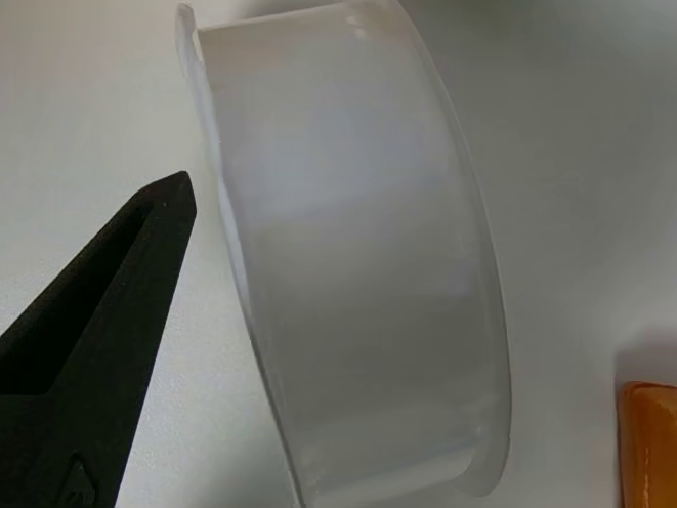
1. Distance of the spot at (348,50) from the lens? Answer in a sentence.
The spot at (348,50) sits 107 millimetres from the camera.
2. How much is the distance from the spot at (59,240) to the spot at (163,186)? Answer in a sentence.
The real-world distance between the spot at (59,240) and the spot at (163,186) is approximately 85 millimetres.
3. Find the distance between the spot at (59,240) and the camera. Answer in a sentence.
Seen from the camera, the spot at (59,240) lies at a depth of 185 millimetres.
4. Work out how far the spot at (587,301) is from the spot at (216,409). Answer in a sentence.
As the crow flies, the spot at (587,301) to the spot at (216,409) is 118 millimetres.
5. Distance from camera: which is greater, the spot at (587,301) or the spot at (278,345)? Answer in a sentence.
Seen from the camera, of the spot at (587,301) and the spot at (278,345) the further one is the spot at (587,301).
6. The spot at (434,192) and the spot at (216,409): which one is nearer to the camera? Answer in a sentence.
Measured from the camera, the closer of the spot at (434,192) and the spot at (216,409) is the spot at (434,192).
7. Checking: how far is the spot at (163,186) from my camera right now? Answer in a sentence.
The spot at (163,186) is at a depth of 113 millimetres.
